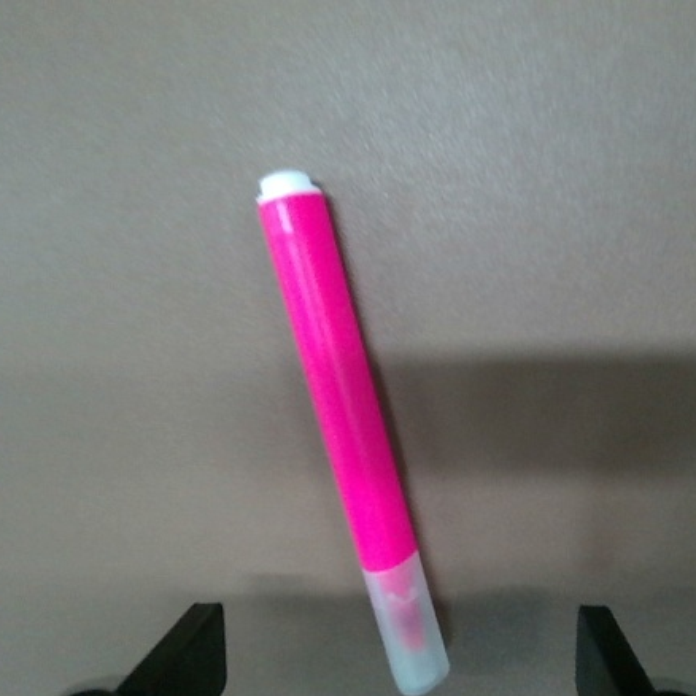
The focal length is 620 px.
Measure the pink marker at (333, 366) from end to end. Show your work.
Real size: about 13.6 cm
Edges: (282, 172), (421, 693)
Size in the image = sqrt((421 - 282)^2 + (693 - 172)^2) = 539 px
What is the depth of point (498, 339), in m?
0.147
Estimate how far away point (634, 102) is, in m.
0.133
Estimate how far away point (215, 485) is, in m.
0.166
